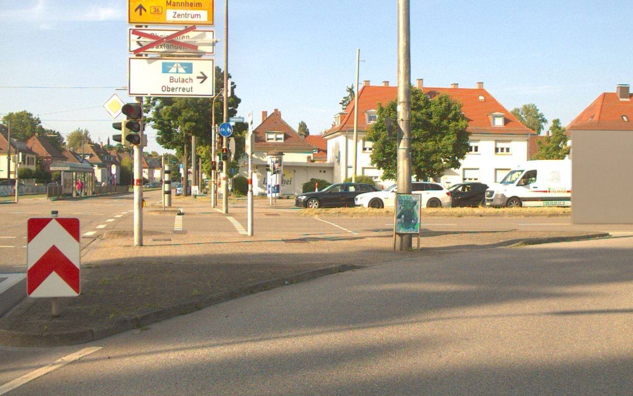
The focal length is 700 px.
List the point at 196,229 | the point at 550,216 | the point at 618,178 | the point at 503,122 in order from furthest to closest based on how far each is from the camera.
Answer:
1. the point at 503,122
2. the point at 618,178
3. the point at 550,216
4. the point at 196,229

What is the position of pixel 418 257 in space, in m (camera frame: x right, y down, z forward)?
(2.17, 1.20, 14.86)

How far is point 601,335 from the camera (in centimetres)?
749

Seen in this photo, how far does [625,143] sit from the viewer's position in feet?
249

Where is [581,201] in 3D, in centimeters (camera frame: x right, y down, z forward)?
(1368, 16, 3623)

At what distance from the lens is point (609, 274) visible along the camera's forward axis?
1280 centimetres

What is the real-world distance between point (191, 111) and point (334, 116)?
64.8 ft

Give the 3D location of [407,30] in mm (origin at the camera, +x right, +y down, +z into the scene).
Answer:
(2075, -3653, 15971)

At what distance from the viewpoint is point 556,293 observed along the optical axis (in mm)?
10422

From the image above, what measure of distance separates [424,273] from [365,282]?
1672 millimetres

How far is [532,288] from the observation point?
1081 cm

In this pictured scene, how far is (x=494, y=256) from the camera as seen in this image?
15419 millimetres

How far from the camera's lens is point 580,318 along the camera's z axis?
850 centimetres

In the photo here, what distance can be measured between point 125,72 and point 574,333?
38.5 feet

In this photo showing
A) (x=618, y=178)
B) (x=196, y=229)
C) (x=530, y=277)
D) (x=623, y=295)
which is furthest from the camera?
(x=618, y=178)

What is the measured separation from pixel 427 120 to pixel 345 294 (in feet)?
170

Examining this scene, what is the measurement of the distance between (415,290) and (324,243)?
7.22 meters

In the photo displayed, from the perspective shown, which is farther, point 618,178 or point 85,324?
point 618,178

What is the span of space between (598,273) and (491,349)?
7.08 meters

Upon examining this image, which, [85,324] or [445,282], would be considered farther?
[445,282]

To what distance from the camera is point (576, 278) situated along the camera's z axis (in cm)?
1216

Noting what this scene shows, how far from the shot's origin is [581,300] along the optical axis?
381 inches

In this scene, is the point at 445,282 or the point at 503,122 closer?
the point at 445,282
